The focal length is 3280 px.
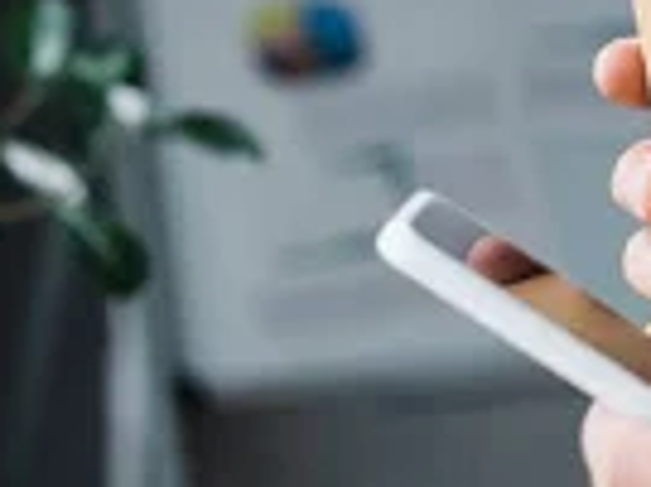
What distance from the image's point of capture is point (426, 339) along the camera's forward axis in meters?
3.16

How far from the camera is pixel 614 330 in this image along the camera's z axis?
2.72 feet

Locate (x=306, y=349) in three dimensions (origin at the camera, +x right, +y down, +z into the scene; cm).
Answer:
(-2, 10, 310)

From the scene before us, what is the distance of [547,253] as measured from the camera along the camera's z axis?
3188mm

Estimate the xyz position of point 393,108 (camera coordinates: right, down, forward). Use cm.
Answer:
(7, -13, 323)

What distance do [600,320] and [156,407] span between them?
225cm

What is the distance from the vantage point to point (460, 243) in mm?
878

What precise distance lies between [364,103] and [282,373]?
29 centimetres

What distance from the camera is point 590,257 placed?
10.6 feet

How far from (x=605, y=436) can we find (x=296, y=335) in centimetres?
231

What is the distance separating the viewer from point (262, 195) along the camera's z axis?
3118 mm

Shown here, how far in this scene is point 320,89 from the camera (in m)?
3.18

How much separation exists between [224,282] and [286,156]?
15cm

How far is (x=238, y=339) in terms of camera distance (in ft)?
10.1

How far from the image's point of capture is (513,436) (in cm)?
401

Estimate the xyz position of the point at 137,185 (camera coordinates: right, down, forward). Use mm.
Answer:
(-174, -54, 3107)
